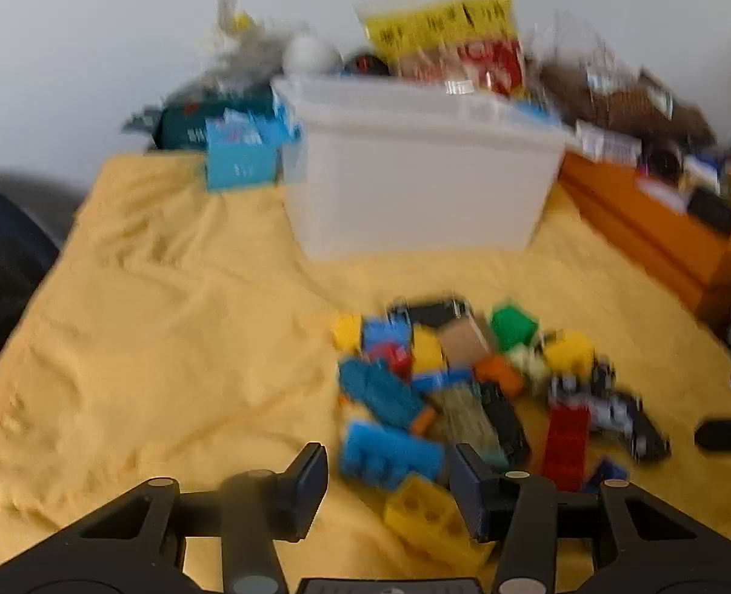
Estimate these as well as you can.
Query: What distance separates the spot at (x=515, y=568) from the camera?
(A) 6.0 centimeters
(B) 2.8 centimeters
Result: (A)
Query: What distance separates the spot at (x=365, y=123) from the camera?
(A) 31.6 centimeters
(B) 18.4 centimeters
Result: (A)
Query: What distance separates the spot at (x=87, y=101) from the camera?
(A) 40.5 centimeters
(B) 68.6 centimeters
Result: (B)
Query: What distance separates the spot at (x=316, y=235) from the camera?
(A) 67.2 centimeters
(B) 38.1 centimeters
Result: (B)
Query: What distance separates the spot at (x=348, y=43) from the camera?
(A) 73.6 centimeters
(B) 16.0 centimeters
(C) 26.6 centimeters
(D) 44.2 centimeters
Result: (A)
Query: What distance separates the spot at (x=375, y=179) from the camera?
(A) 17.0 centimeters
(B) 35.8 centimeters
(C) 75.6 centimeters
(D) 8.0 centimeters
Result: (B)
